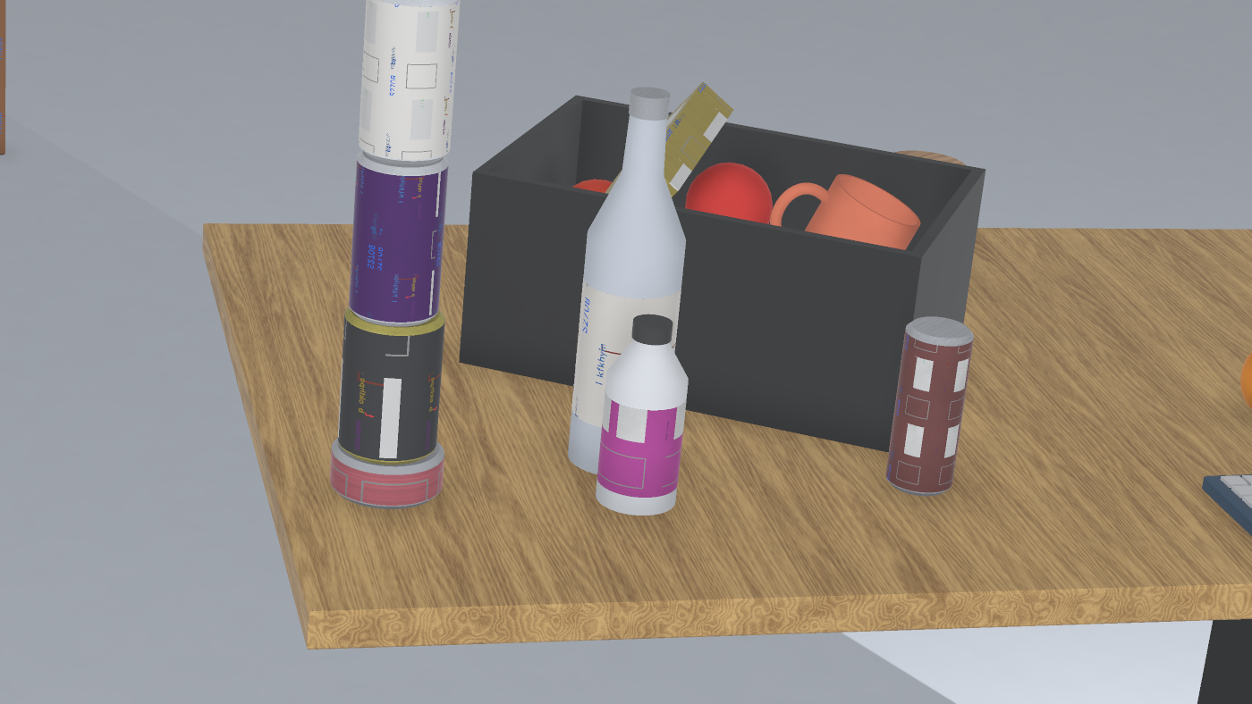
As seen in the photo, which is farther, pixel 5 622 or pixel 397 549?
pixel 5 622

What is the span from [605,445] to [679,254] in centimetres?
15.6

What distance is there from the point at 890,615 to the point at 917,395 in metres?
0.207

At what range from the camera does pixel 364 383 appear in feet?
6.606

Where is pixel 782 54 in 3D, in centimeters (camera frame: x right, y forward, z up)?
(35.2, 619.2, 67.2)

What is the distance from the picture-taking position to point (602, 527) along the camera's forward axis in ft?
6.732

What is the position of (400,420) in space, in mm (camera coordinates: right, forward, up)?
(-166, 2021, -50)

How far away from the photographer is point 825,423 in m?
2.240

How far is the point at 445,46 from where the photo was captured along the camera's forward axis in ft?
6.349

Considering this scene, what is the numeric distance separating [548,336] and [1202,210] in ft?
10.949

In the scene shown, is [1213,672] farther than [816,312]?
Yes

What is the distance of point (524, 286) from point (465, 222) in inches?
105.23

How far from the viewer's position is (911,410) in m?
2.131

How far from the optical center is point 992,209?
5285 mm

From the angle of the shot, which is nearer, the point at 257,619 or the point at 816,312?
the point at 816,312

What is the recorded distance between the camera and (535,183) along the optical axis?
225.1cm

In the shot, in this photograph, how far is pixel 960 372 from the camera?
2120mm
